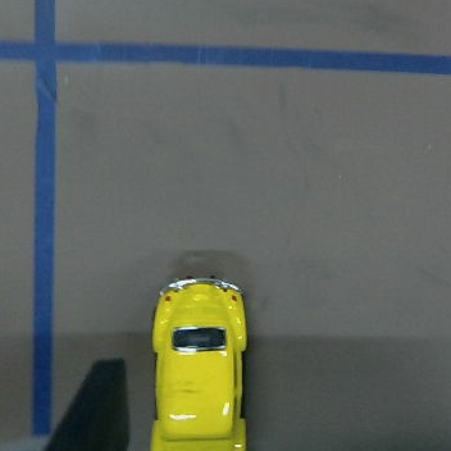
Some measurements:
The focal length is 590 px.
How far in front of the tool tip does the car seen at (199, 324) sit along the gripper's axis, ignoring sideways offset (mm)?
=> About 115 millimetres.
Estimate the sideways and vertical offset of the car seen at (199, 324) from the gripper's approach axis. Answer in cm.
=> 4.1 centimetres to the left and 3.2 centimetres down.
